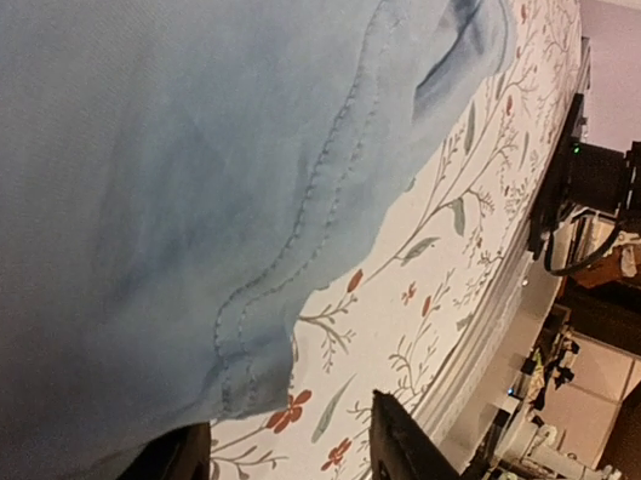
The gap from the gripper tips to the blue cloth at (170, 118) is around 7.5 centimeters.
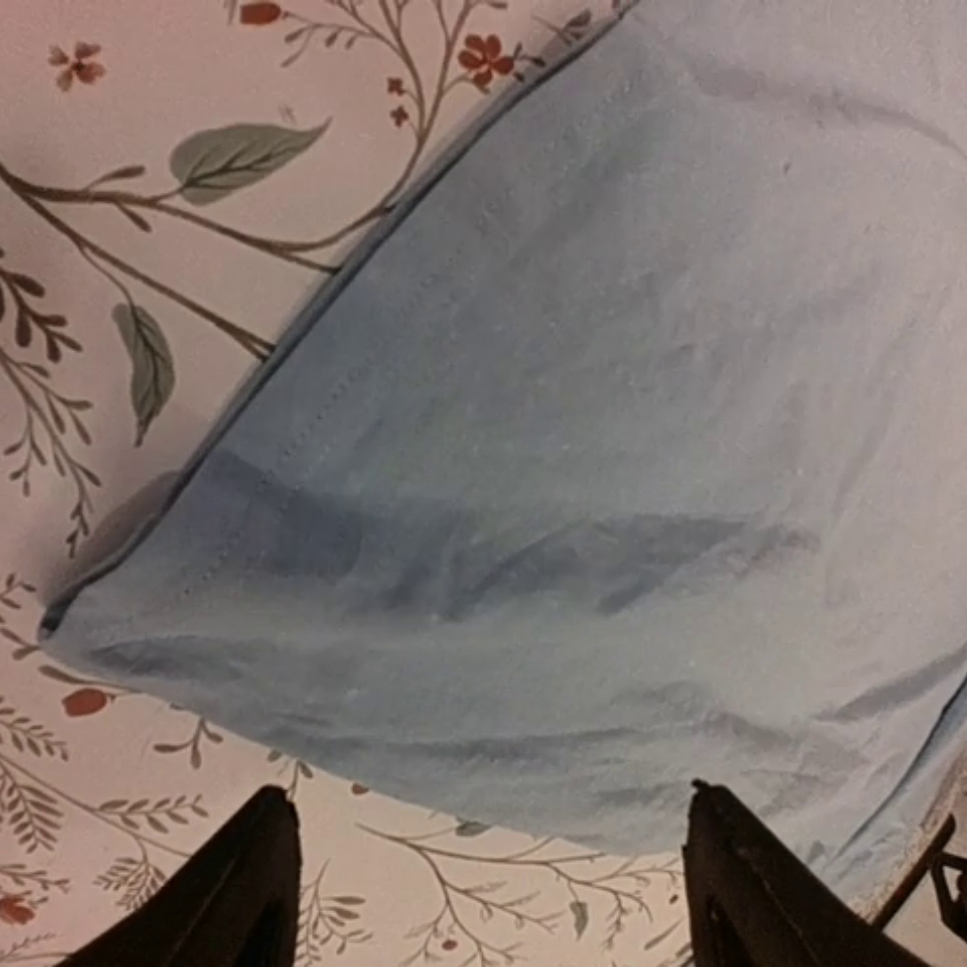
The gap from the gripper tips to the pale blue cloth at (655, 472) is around 12.2 centimeters.
